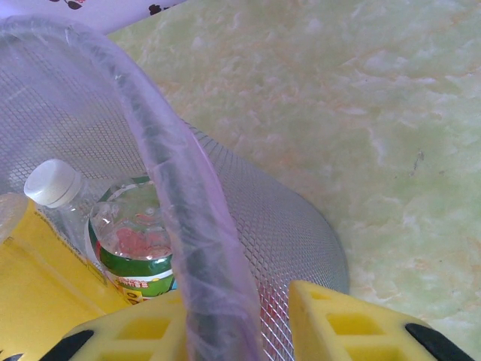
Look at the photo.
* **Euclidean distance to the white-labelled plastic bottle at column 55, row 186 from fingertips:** 6.5in
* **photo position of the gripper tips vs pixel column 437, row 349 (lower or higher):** higher
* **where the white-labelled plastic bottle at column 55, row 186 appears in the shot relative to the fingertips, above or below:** above
